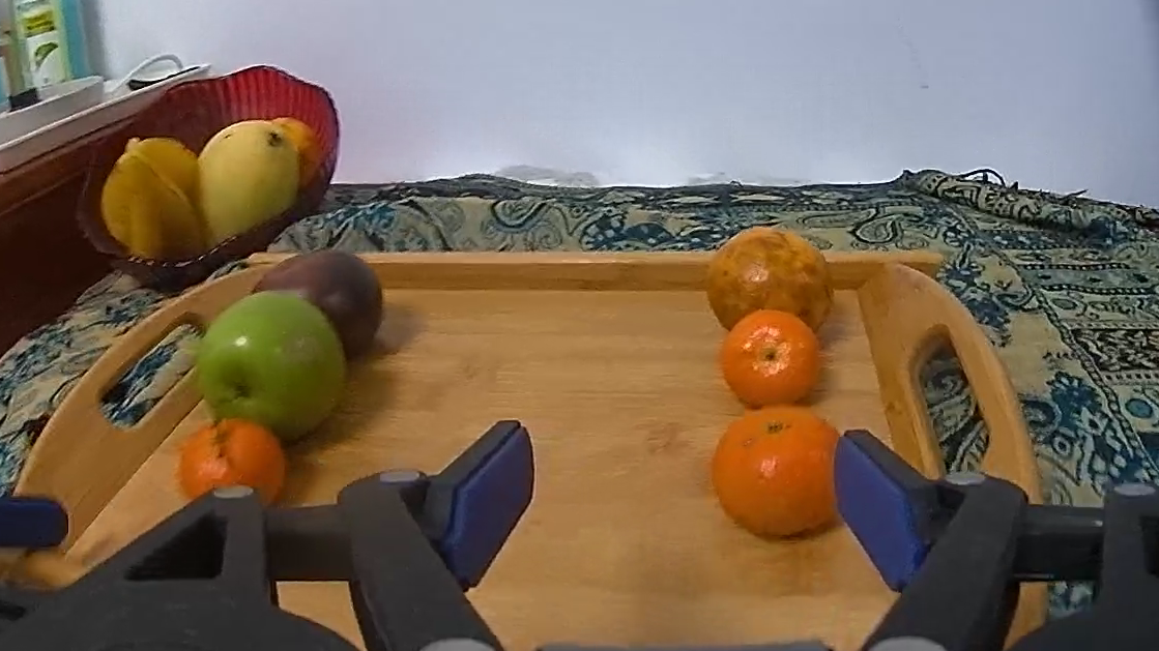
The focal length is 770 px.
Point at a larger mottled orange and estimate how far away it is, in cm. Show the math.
Position in the image: (766, 267)
Opposite edges: (706, 278), (829, 278)
Span in the image = 829 - 706 = 123 px
Actual span ~ 4.9 cm
Distance from the camera = focal length * actual span / span in the image = 770 * 4.9 / 123 = 30.7 cm
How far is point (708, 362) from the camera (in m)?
0.316
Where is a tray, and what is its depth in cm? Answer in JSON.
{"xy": [600, 351], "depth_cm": 32.9}
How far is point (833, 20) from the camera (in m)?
0.608
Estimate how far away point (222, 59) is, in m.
0.673
